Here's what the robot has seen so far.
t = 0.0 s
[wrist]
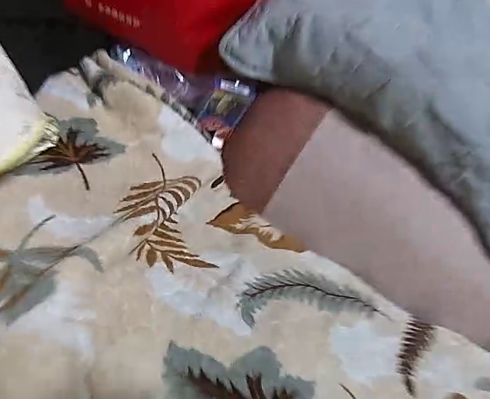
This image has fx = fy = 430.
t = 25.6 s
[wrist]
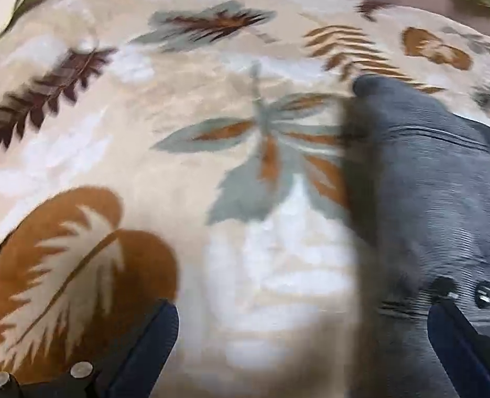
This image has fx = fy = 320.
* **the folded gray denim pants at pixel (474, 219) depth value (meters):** 0.135
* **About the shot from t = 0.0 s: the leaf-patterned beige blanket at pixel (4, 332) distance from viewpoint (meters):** 0.223
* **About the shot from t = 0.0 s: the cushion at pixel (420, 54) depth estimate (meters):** 0.510
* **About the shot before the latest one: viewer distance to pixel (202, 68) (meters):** 0.563
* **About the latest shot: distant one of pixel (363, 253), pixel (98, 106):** pixel (98, 106)
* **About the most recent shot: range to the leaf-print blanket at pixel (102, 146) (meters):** 0.207
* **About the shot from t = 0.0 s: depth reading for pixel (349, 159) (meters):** 0.573
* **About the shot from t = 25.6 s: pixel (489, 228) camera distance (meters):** 0.133
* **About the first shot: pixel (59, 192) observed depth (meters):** 0.409
